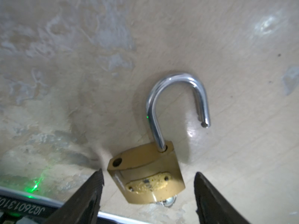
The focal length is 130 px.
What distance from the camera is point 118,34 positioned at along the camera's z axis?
0.206 ft

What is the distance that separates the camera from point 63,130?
0.280 ft

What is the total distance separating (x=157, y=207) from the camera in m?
0.130

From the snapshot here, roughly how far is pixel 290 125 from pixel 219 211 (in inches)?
3.30

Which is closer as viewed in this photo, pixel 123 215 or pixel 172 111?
pixel 172 111

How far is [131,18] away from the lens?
6.0cm

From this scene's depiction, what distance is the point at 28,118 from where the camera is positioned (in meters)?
0.080

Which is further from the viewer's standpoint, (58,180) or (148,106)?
(58,180)

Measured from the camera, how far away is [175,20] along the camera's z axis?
0.202ft

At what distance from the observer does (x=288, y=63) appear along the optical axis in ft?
0.243

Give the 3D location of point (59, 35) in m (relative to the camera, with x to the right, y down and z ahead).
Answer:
(-0.045, -0.036, 0.062)

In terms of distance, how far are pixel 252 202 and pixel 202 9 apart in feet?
0.575

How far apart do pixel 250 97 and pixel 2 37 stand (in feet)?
0.469

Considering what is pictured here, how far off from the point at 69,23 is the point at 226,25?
0.079m

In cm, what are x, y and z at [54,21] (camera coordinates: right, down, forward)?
(-4.6, -4.1, 5.9)

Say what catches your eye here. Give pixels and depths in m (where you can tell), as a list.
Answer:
- small ring (167, 201)
- brass padlock (146, 174): 0.085 m

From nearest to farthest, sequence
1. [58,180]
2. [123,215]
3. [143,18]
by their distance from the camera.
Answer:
1. [143,18]
2. [58,180]
3. [123,215]

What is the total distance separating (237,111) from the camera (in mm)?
87
